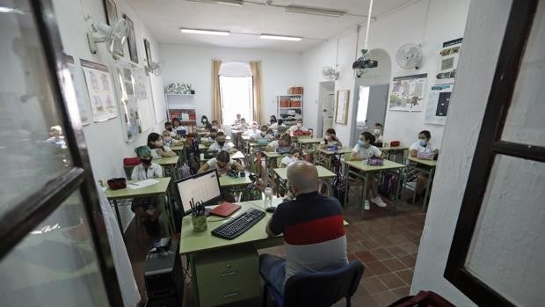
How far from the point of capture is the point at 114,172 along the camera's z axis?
3.22 meters

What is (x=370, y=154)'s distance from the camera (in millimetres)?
4066

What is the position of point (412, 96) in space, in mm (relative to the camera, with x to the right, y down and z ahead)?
(2975, -1212, 4820)

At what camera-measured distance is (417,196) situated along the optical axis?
421cm

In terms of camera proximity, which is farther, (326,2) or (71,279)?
(326,2)

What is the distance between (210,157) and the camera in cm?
457

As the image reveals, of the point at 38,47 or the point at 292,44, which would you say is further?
the point at 292,44

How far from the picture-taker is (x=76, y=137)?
68 centimetres

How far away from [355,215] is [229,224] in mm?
2493

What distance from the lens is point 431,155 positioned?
3.94 meters

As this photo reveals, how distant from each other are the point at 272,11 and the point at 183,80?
4.95 metres

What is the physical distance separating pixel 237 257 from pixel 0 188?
1.51 m

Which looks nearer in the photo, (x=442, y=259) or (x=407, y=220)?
(x=442, y=259)

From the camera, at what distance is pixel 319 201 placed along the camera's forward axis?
4.73ft

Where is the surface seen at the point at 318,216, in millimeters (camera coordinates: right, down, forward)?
(281, 385, 1383)

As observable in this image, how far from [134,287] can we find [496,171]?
2.30 meters

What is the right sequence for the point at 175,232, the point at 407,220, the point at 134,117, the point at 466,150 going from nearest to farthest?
1. the point at 466,150
2. the point at 175,232
3. the point at 407,220
4. the point at 134,117

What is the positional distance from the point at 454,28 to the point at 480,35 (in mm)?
4005

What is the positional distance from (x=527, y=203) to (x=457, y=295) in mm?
739

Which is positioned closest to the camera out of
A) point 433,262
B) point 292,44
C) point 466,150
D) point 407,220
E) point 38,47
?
point 38,47

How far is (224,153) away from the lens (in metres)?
3.21

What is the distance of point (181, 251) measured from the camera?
1.56 metres

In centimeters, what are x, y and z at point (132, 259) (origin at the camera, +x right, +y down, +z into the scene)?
(-165, 124, 267)
